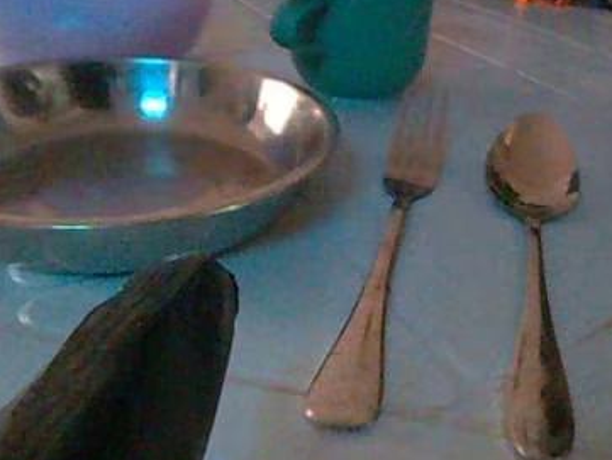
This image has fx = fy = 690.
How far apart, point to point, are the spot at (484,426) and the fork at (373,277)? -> 0.066 m
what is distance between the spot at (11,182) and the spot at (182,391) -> 0.201 m
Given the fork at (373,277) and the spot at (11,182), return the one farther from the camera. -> the spot at (11,182)
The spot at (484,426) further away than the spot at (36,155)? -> no
